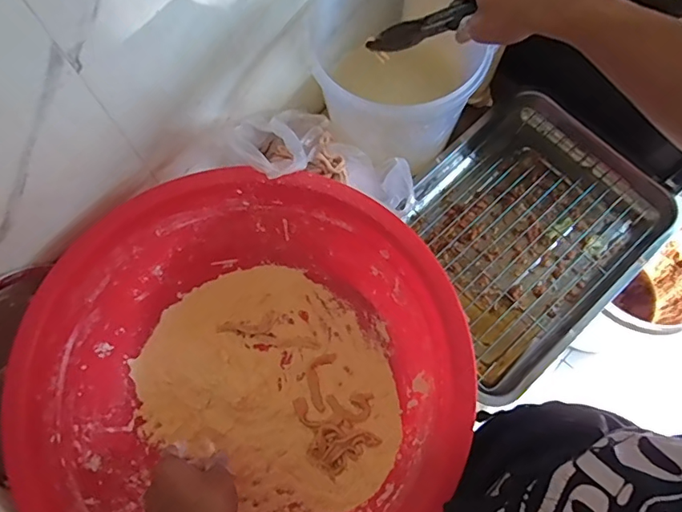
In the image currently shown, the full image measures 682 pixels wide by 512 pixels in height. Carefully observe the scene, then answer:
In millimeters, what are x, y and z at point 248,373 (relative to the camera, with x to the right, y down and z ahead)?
(-115, 149, 619)

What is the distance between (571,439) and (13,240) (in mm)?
550

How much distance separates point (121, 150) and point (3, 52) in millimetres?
148

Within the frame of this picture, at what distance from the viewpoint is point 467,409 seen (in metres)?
0.460

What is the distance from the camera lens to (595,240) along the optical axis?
26.72 inches

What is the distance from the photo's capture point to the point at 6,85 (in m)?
0.408

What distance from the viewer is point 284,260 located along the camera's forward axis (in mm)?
660

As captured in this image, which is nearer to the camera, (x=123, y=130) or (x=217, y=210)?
(x=123, y=130)

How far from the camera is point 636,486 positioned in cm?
27.2

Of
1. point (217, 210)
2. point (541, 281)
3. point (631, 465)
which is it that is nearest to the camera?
point (631, 465)

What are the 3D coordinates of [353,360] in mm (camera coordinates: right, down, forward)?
(16, 136, 630)

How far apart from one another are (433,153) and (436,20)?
7.13 inches

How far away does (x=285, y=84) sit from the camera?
0.690 meters

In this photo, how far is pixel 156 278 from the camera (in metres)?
0.616

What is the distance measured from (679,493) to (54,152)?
545mm

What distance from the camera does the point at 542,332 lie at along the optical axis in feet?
2.078

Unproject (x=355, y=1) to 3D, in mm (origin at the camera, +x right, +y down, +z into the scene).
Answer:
(19, -304, 646)

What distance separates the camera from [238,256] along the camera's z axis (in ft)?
2.127

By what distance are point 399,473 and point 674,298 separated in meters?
0.983

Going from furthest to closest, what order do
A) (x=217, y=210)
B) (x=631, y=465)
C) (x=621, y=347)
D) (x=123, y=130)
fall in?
(x=621, y=347) > (x=217, y=210) > (x=123, y=130) > (x=631, y=465)

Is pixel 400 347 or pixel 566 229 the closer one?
pixel 400 347

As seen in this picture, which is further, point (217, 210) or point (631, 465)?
point (217, 210)

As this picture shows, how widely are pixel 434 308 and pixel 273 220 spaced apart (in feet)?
0.719
